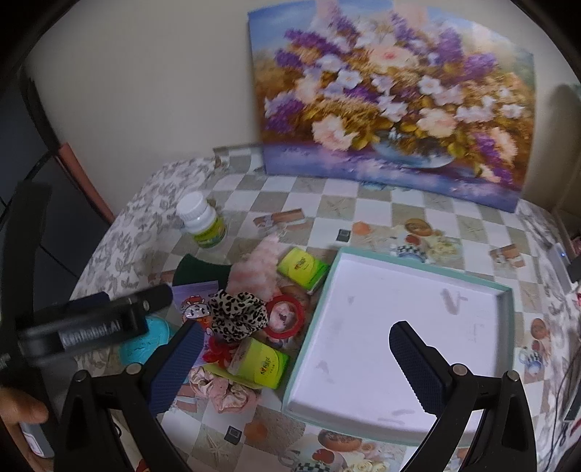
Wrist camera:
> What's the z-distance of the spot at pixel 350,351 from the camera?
25.5 cm from the camera.
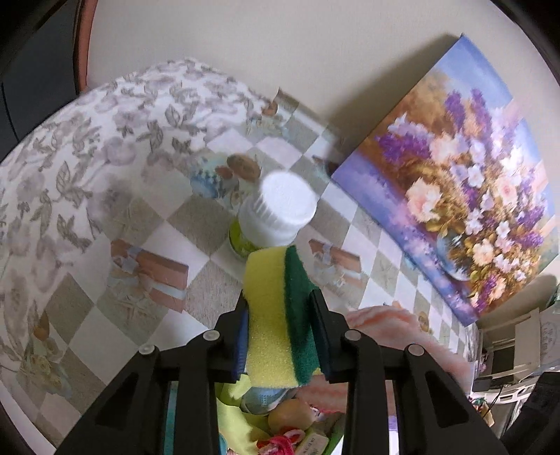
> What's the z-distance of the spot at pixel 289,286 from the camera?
10.2 cm from the camera.
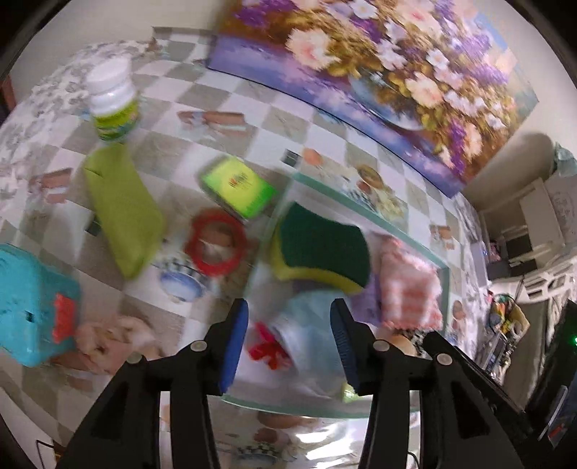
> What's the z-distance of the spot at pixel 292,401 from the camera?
18.5 cm from the camera.
